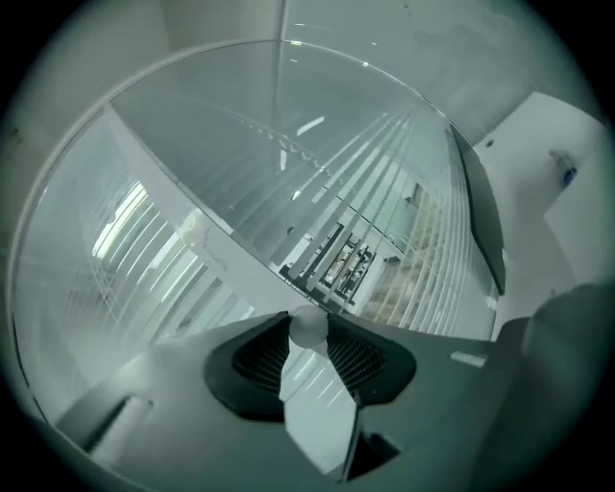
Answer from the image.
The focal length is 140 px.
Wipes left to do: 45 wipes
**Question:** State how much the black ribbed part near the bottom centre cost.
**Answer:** Can't tell from the photo

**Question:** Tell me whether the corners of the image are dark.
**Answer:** Yes, they are

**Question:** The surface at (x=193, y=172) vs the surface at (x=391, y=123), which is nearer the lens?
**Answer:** surface at (x=193, y=172)

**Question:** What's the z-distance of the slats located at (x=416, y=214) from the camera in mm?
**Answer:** 203

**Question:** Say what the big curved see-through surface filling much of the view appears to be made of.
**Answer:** Clear glass or plastic

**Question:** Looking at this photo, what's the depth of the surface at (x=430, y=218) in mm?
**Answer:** 208

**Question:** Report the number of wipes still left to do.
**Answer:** 45 wipes

